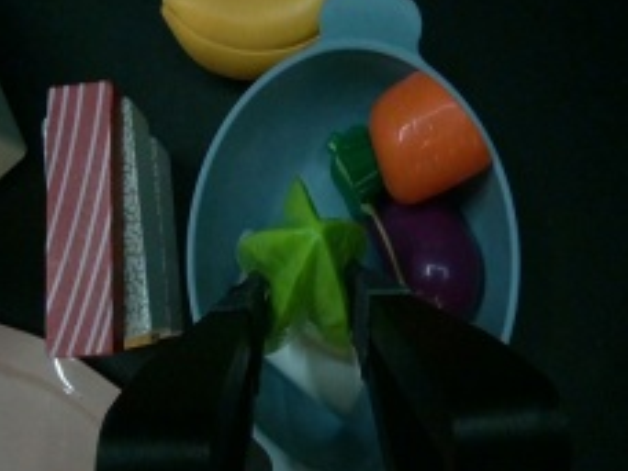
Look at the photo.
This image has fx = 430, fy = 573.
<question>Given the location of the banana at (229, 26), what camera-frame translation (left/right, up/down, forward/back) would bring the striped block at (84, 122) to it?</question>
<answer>Right 0.053 meters, up 0.043 meters, forward 0.038 meters.</answer>
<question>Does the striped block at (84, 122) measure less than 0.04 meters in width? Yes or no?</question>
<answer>Yes.</answer>
